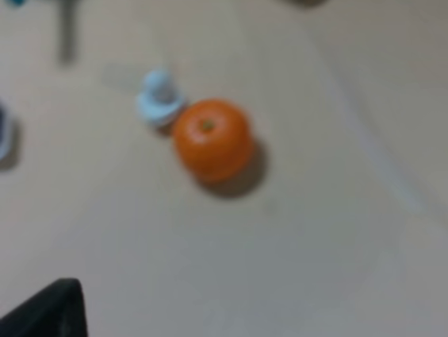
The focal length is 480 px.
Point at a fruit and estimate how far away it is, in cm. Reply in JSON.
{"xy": [214, 141], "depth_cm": 42.3}
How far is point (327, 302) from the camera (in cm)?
42.6
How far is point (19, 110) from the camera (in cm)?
50.6
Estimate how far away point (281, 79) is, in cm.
51.1
